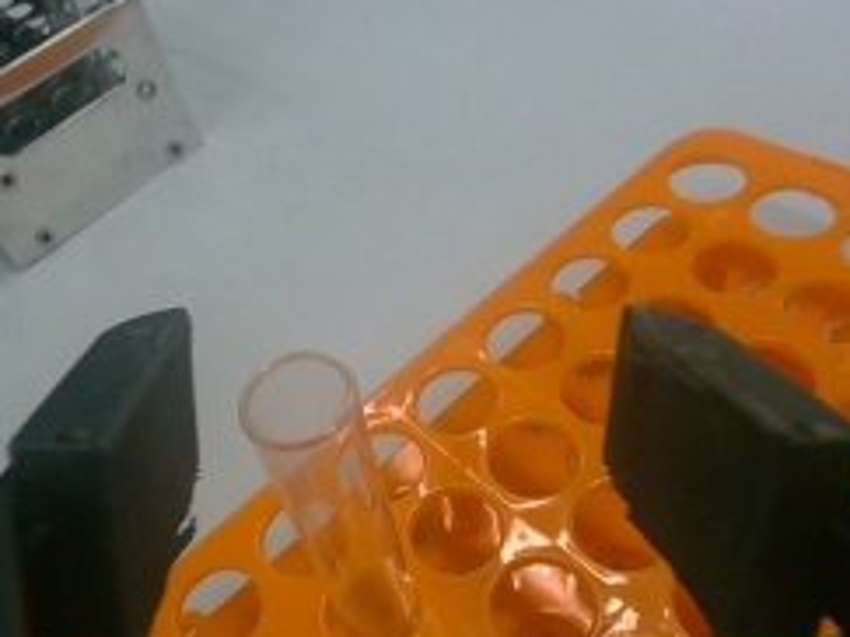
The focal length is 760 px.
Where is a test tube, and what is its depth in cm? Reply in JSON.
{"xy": [302, 414], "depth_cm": 9.8}
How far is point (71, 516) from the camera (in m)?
0.07
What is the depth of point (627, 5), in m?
0.34
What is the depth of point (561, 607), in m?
0.14
